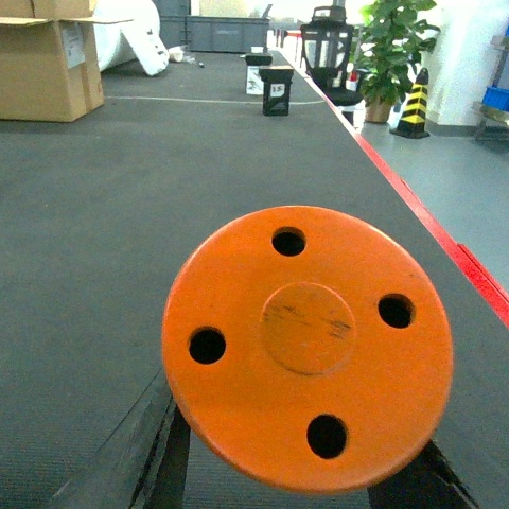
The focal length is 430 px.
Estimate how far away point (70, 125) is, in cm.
113.3
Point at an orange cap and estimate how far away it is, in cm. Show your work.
Location: (305, 345)
Edge pixels: (174, 282), (440, 415)
Apparent size = sqrt((440 - 174)^2 + (415 - 282)^2) = 297 px
Real size: about 4.6 cm
Depth = focal length * real size / apparent size = 430 * 4.6 / 297 = 6.7 cm
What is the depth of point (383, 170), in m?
0.90
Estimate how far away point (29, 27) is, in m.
1.03
